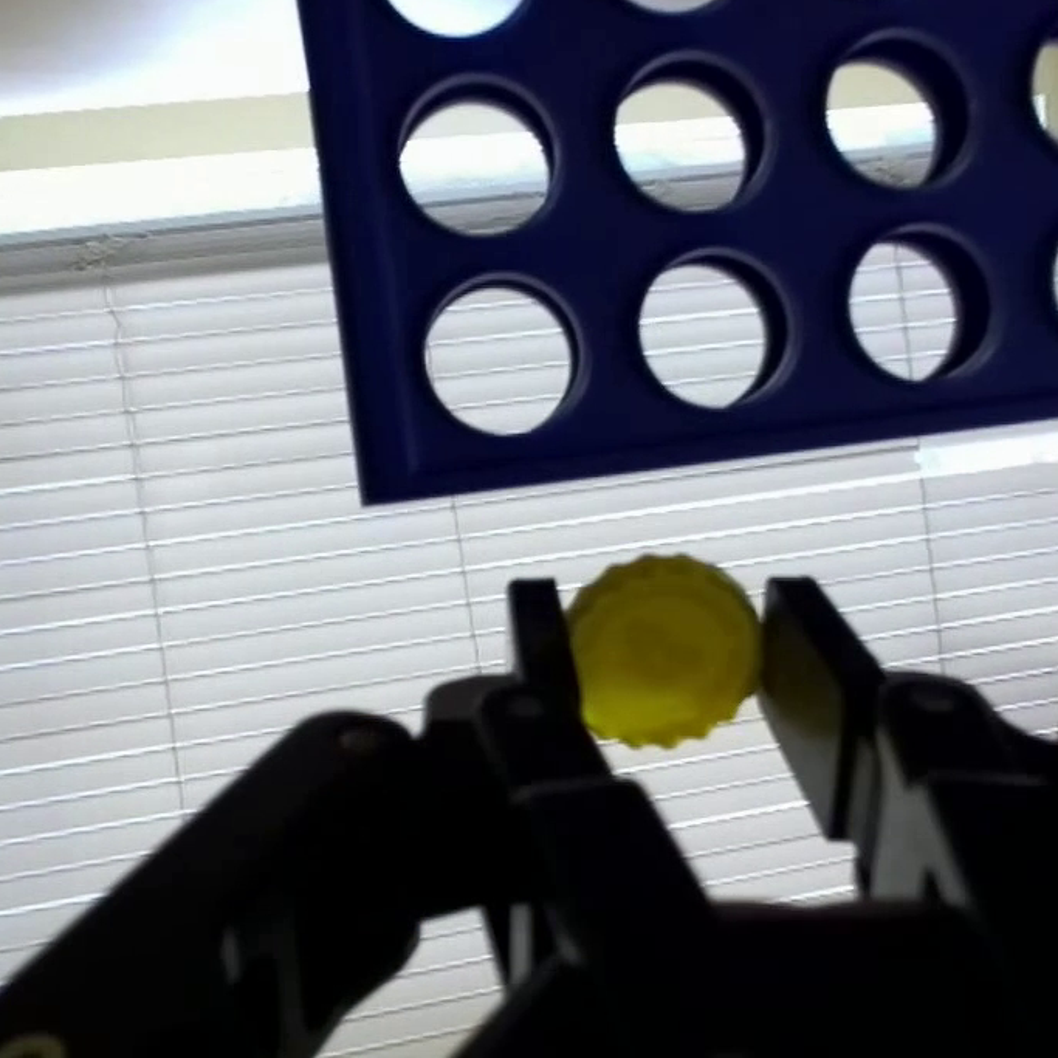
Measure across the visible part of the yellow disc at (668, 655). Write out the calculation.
Actual size ≈ 2.7 cm
Opposite edges: (652, 557), (682, 740)
Apparent size = √((682 − 652)² + (740 − 557)²) = 185 px
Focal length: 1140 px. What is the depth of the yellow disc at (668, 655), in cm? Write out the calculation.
Distance = focal length × actual size ÷ apparent size = 1140 × 2.7 ÷ 185 = 16.6 cm
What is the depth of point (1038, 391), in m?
0.19
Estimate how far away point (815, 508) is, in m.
0.76
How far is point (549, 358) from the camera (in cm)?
72.8
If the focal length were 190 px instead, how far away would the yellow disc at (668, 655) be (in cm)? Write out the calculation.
Distance = focal length × actual size ÷ apparent size = 190 × 2.7 ÷ 185 = 2.8 cm
